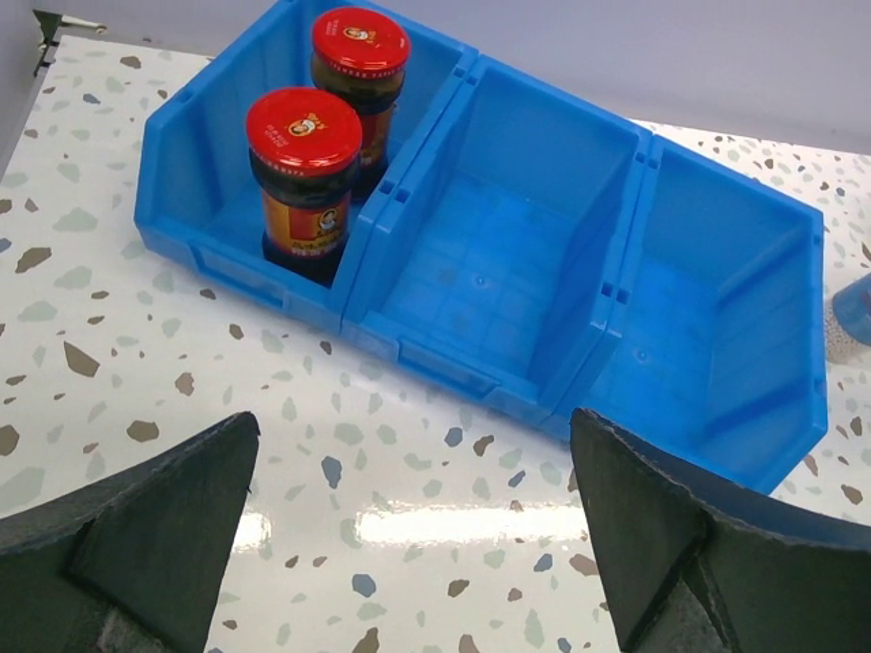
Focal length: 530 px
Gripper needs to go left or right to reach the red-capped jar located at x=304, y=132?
left

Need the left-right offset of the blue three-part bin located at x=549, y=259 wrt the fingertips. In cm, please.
10 to the right

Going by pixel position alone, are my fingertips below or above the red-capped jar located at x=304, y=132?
below

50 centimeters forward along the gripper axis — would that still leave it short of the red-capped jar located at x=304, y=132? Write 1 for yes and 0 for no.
0

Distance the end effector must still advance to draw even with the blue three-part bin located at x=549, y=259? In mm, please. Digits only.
285

